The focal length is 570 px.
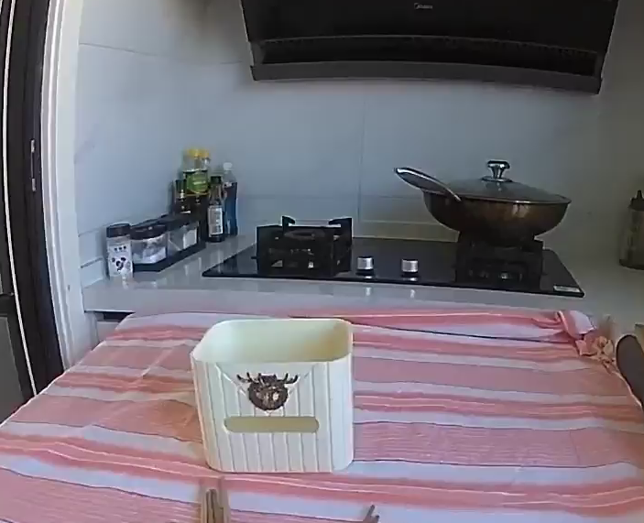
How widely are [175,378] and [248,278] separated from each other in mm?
351

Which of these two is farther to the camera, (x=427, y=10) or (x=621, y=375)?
(x=427, y=10)

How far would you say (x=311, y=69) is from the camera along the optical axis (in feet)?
4.550

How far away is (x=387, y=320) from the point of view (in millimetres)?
919

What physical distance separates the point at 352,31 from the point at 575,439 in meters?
1.082

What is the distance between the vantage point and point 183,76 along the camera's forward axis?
1461 millimetres

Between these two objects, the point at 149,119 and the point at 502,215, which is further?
the point at 149,119

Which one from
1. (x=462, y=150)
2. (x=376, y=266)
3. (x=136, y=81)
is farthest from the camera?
(x=462, y=150)

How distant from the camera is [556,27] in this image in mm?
1157

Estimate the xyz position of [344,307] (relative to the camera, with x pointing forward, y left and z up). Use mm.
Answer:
(953, -39, -77)

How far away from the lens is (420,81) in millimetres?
1420

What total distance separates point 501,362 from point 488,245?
393mm

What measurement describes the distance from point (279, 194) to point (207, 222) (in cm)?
21.4

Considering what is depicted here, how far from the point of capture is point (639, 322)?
0.741 m

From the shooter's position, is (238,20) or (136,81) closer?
(136,81)

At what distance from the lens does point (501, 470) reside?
20.63 inches

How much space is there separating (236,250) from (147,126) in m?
0.389

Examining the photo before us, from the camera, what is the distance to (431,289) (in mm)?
1003

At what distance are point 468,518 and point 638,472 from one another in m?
0.196

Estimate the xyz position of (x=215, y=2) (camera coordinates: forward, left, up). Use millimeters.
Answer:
(1509, 346, 757)

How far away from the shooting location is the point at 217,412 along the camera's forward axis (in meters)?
0.540

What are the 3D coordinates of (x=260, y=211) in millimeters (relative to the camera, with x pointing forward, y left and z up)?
(1589, 176, 144)

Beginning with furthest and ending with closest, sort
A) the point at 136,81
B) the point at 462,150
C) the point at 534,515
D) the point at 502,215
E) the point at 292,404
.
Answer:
the point at 462,150 > the point at 136,81 > the point at 502,215 > the point at 292,404 > the point at 534,515
